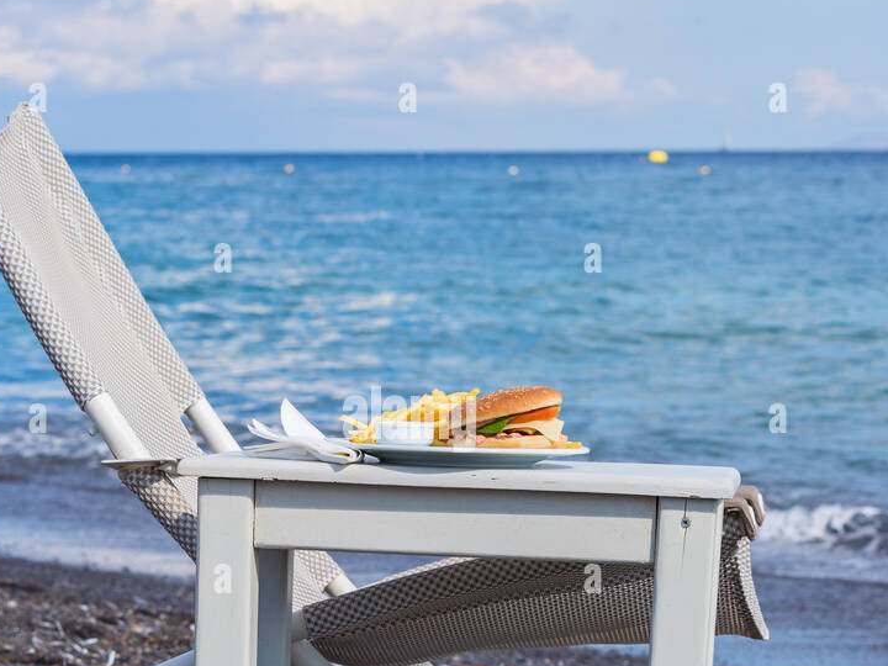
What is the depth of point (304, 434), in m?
2.271
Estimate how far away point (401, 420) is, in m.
2.199
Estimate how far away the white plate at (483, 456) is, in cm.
210.4
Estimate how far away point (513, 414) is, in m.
2.178
